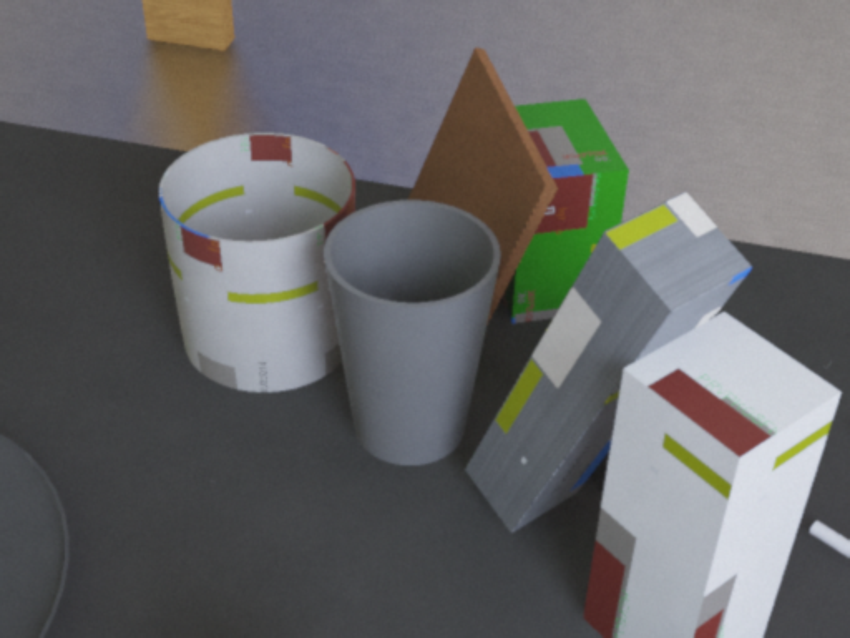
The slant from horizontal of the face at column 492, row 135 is 69 degrees.
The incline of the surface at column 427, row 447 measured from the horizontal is 84 degrees.
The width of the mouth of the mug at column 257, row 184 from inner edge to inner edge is 96 mm.
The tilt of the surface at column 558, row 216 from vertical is 0 degrees.
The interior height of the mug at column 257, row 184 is 98 mm.
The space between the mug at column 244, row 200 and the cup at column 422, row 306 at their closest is 17 mm.
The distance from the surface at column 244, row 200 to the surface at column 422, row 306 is 193 mm.
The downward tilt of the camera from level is 40 degrees.
